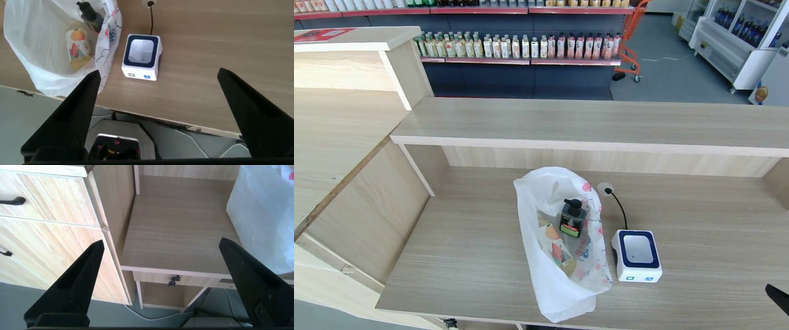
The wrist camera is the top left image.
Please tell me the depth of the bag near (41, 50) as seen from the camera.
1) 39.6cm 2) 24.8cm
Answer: 1
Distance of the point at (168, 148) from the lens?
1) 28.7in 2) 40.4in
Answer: 2
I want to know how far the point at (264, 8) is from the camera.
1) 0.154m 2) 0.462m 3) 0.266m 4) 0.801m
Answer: 2
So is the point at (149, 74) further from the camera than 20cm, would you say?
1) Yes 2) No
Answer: 1
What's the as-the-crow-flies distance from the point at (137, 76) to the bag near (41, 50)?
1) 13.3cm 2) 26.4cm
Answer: 2
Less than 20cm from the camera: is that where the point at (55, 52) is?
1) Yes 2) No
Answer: 2
